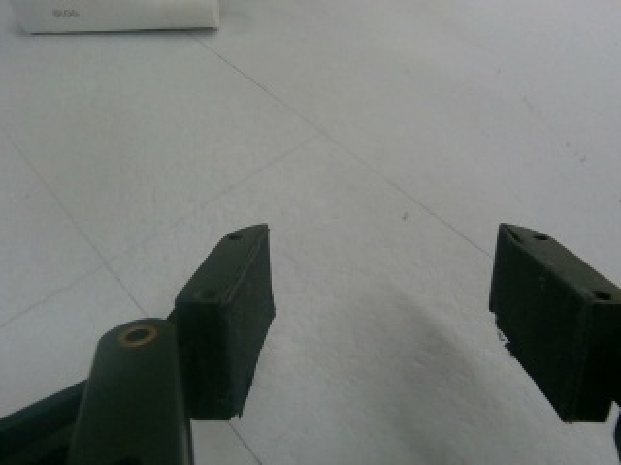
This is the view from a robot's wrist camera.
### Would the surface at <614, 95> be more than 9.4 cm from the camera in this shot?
yep

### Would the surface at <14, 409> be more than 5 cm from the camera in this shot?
yep

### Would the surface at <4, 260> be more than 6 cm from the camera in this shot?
yep

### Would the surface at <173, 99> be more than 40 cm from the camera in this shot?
nope

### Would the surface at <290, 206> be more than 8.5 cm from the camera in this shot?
yep

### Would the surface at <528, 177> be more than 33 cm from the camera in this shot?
nope

